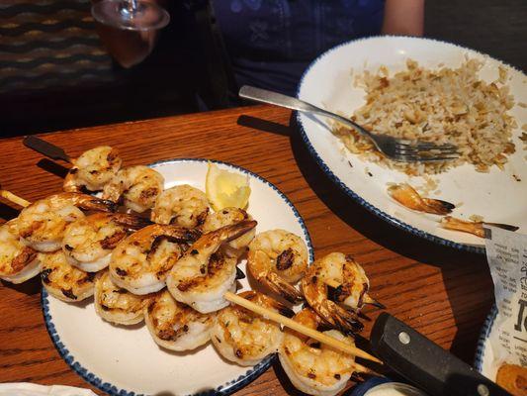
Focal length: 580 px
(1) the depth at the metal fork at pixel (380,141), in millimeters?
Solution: ~504 mm
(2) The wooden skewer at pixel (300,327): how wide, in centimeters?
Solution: ~0.4 cm
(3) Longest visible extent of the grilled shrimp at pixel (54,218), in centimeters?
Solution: ~6.6 cm
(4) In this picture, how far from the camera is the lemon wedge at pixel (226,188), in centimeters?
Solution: ~45.0 cm
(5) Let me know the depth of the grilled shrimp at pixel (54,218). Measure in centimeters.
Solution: ~39.3 cm
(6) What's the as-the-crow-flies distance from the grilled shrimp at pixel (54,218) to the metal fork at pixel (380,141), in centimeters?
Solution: ~27.5 cm
